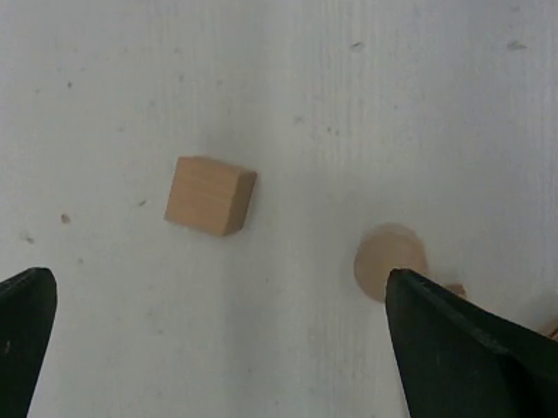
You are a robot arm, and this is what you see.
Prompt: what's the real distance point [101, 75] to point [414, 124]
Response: 162 millimetres

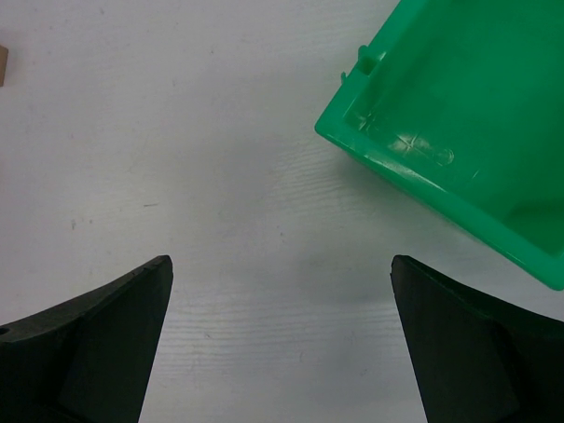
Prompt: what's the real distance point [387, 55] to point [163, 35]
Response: 176 millimetres

